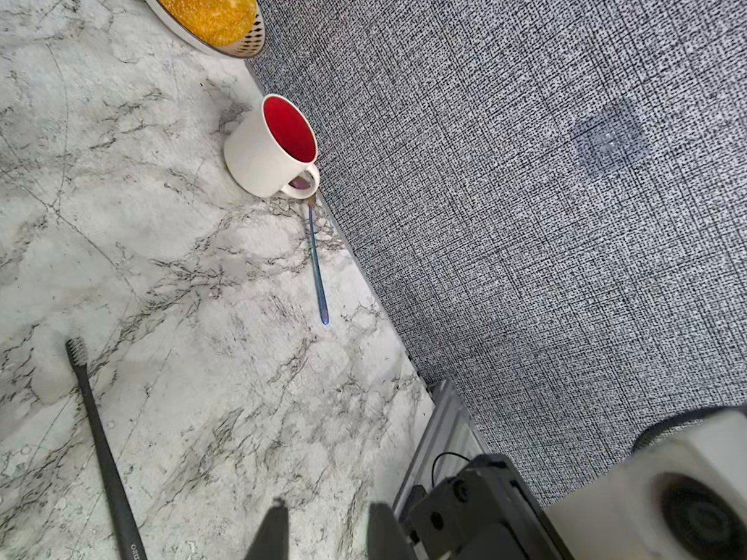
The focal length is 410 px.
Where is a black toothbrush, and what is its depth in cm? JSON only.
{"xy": [129, 539], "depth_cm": 28.4}
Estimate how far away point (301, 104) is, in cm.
65.1
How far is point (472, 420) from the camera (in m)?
0.712
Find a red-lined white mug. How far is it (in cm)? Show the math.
Position in the image: (269, 151)
Edges: (242, 121), (315, 191)
Apparent size = sqrt((315 - 242)^2 + (191 - 121)^2) = 101 px
Real size ≈ 11.4 cm
Depth = focal length * real size / apparent size = 410 * 11.4 / 101 = 46.3 cm
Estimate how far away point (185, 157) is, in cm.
44.5
